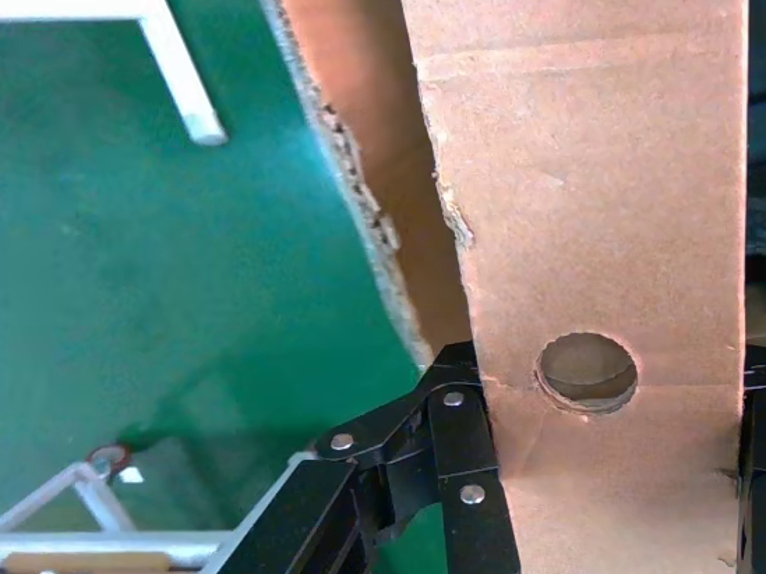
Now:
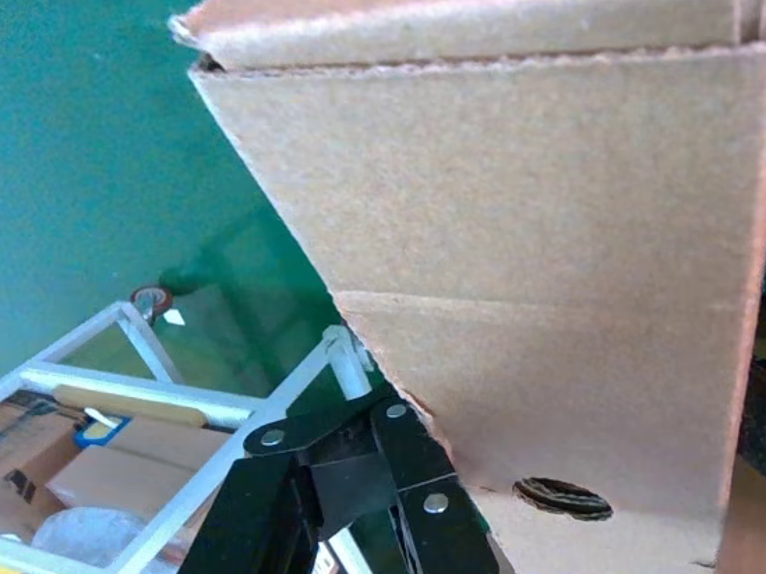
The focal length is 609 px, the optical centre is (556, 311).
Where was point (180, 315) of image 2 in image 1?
[139, 473]
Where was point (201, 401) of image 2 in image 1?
[167, 543]
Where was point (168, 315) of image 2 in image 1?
[126, 474]
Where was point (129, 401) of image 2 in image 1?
[88, 557]
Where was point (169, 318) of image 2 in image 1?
[127, 477]
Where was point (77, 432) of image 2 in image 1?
out of view
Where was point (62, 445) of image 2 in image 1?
out of view
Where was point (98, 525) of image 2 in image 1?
out of view
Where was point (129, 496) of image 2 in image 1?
out of view
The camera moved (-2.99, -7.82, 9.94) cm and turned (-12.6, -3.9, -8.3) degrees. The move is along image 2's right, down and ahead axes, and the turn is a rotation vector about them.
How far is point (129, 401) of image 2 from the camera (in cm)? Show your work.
Match in image 1: (88, 557)
Lens distortion: small
With the camera's turn undone = (88, 557) rotated by (12.6, 3.9, 8.3) degrees = (153, 345)
Disparity in y = 345 - 401 = -56 px
Pixels from centre = 345 - 311 = 34 px
Depth = (focal length * move down - pixels from centre * move ahead) / disparity = (609 * (-7.82) - 34 * 9.94) / (-56) = (-4762.38 - 337.96) / (-56) = -5100.34 / (-56) = 91.1 cm
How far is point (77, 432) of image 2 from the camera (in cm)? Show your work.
Match in image 1: out of view, so can't triangulate
Depth by eye ≈ 93.0 cm
